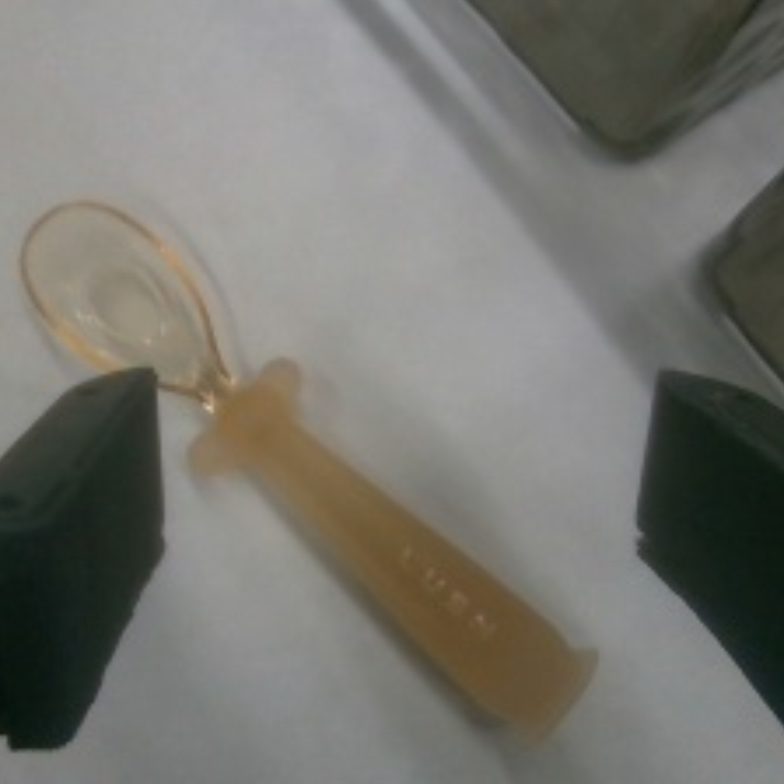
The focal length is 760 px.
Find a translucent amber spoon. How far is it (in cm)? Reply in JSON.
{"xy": [113, 288], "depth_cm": 16.2}
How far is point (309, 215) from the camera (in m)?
0.17
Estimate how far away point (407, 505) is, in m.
0.15
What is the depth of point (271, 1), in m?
0.18
